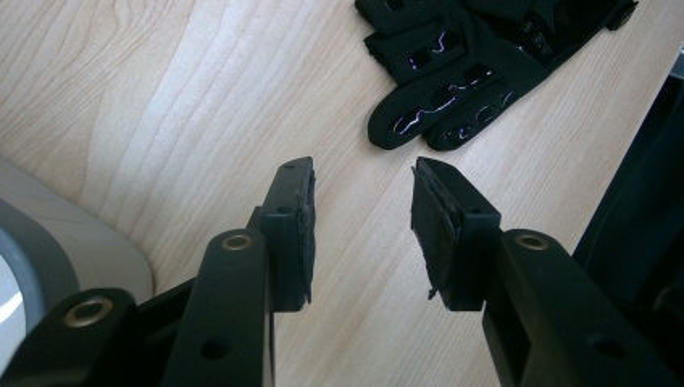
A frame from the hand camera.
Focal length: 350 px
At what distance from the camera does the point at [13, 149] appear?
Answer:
~17 centimeters.
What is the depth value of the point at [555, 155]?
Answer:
~20 centimeters.
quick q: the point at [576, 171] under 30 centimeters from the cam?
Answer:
Yes.
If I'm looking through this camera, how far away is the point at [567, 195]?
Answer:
~20 centimeters.
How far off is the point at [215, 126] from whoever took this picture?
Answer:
~18 centimeters.
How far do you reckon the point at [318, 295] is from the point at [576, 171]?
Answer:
~16 centimeters.
